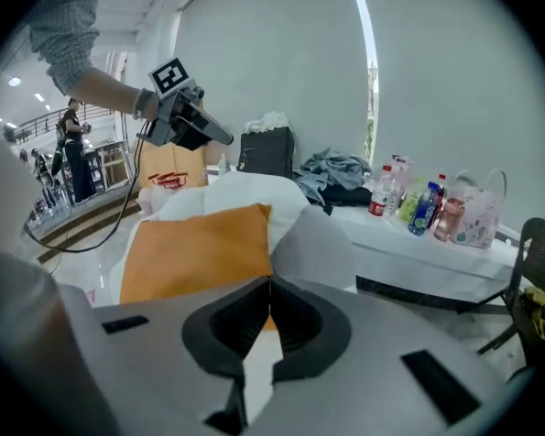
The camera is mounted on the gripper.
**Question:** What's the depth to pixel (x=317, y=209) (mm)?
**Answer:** 427 mm

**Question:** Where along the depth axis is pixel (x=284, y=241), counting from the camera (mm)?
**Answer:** 443 mm

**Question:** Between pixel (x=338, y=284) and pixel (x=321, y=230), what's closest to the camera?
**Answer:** pixel (x=338, y=284)

